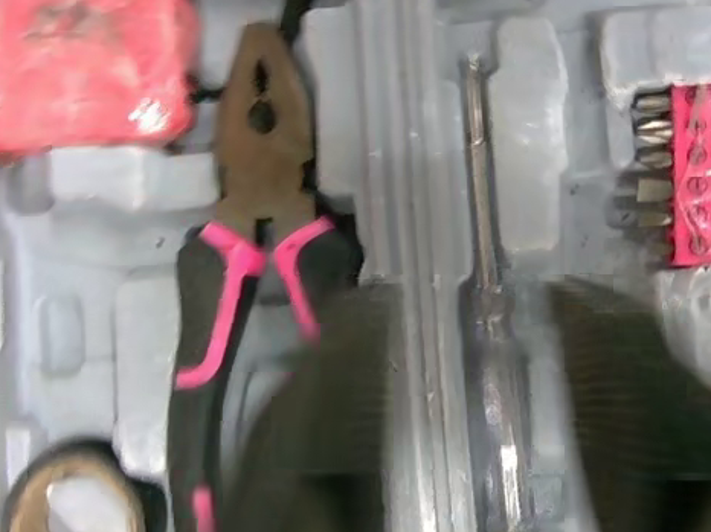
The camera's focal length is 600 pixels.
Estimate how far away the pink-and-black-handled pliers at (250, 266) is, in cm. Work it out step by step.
Physical span ≈ 4.3 cm
Edges: (181, 248), (336, 290)
Span in pixels = √((336 − 181)² + (290 − 248)²) = 161 px
Distance from the camera = focal length × physical span ÷ span in pixels = 600 × 4.3 ÷ 161 = 16.0 cm
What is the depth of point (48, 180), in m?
0.167
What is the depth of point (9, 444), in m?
0.161
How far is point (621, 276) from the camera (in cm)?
16.0
